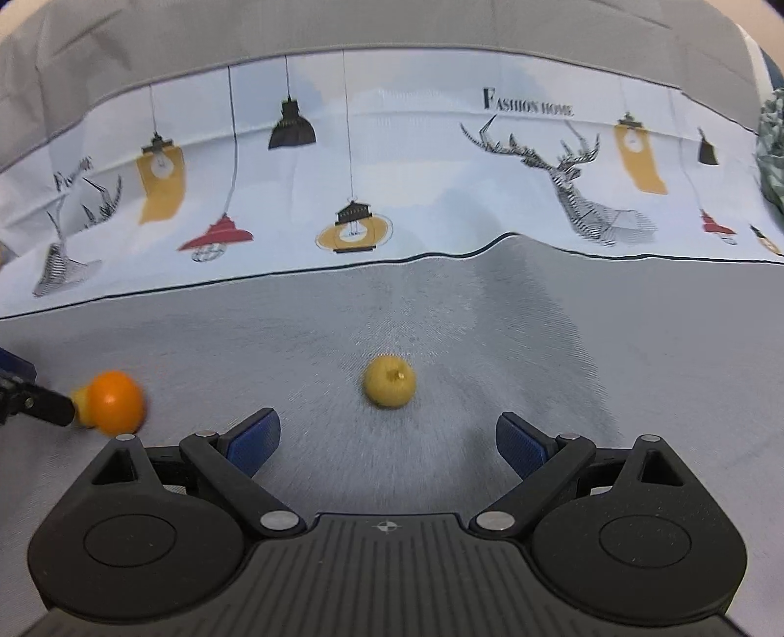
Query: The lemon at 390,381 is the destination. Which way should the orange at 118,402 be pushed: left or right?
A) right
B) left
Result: A) right
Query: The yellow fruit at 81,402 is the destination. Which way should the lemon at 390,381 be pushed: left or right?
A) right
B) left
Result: B) left
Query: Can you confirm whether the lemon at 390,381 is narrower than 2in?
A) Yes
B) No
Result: A) Yes
